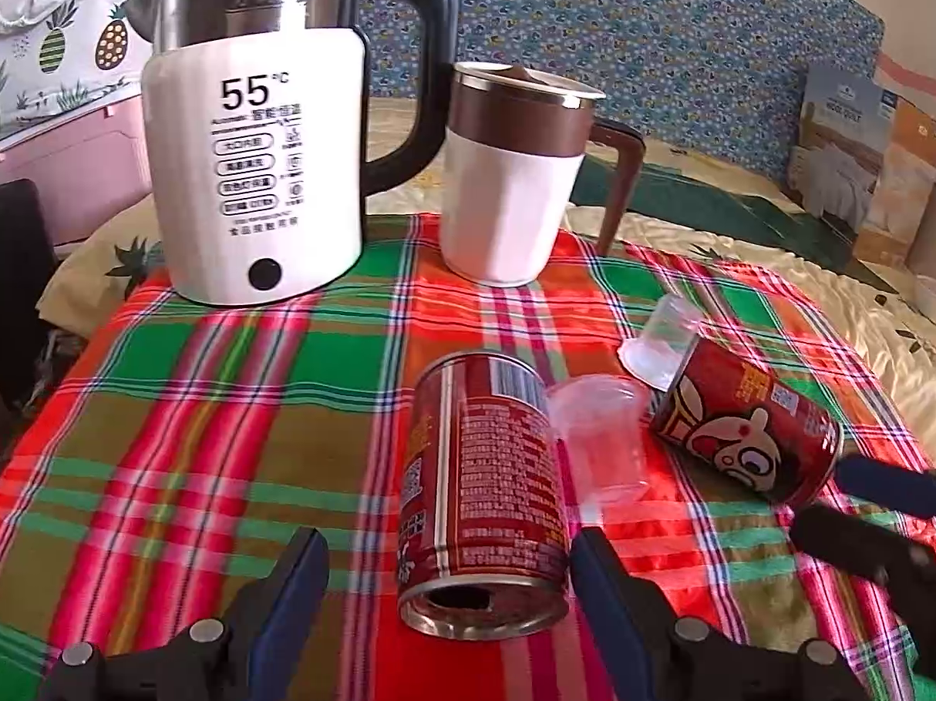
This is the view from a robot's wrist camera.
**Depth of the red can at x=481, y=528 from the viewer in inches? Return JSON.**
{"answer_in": 4.7}

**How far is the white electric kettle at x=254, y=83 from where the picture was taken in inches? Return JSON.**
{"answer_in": 7.0}

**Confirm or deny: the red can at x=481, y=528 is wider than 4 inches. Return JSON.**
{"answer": false}

